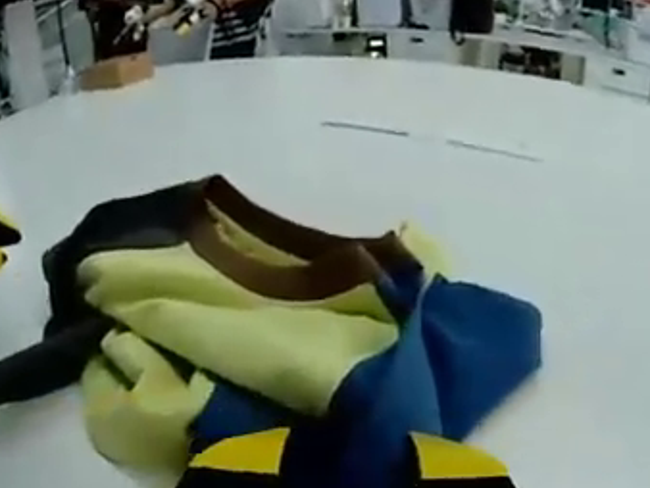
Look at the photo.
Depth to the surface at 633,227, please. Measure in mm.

That's 272 mm.

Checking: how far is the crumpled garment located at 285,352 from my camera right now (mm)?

148 mm or so.

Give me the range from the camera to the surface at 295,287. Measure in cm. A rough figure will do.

19 cm, roughly.

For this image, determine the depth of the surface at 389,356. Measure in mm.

Around 142 mm.

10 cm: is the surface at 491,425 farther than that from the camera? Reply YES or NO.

YES

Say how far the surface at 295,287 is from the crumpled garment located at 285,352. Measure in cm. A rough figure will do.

Roughly 5 cm.

